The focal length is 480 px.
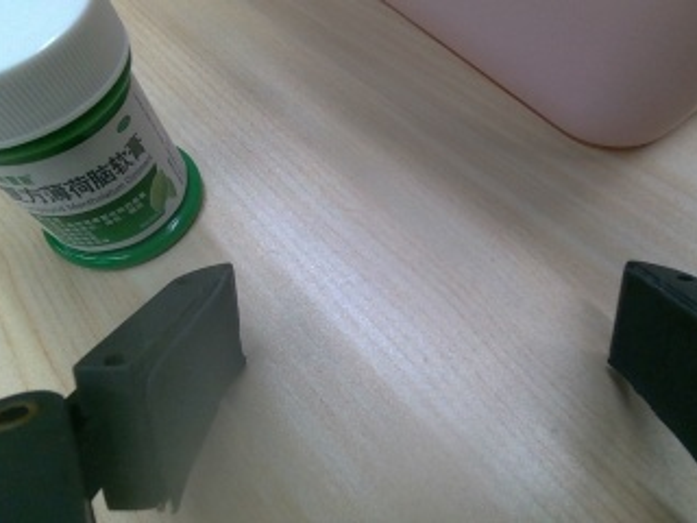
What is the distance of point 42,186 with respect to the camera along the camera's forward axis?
9.1cm

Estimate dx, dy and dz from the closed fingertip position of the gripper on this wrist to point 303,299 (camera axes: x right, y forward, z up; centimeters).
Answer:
(-2.8, -0.1, -0.2)

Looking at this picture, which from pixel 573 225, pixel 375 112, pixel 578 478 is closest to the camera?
pixel 578 478

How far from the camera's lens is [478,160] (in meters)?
0.126

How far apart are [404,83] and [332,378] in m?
0.091

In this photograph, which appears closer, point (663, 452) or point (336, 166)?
point (663, 452)

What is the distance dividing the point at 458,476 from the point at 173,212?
87mm

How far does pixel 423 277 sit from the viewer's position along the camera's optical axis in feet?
0.362

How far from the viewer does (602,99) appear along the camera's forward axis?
110mm

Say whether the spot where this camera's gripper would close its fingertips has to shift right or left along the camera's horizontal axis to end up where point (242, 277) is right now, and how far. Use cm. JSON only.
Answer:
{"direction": "left", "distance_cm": 4.2}

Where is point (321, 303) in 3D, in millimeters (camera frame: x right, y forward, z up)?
(-6, 109, -10)

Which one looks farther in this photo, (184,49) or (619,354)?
(184,49)

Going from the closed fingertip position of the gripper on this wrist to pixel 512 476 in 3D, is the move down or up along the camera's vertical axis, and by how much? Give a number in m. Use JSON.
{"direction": "down", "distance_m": 0.035}

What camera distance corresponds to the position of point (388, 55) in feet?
0.487

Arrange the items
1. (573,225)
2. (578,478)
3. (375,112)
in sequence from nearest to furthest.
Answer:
(578,478) < (573,225) < (375,112)

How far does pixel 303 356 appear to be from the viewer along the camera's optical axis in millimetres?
104

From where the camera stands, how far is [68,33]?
7.5 cm

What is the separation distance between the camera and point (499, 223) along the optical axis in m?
0.116

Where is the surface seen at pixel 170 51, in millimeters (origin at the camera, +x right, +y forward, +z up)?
(-57, 156, 68)

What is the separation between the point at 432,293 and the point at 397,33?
9.3 centimetres

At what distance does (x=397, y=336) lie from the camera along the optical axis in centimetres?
10.4

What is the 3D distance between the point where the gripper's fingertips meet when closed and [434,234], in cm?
1.4

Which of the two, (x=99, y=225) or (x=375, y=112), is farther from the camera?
(x=375, y=112)

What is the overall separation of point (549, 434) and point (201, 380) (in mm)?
67

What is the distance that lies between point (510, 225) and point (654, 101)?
4.4 centimetres

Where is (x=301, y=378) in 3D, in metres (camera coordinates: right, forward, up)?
(-0.010, 0.102, -0.025)

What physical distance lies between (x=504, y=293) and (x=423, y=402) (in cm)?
3.1
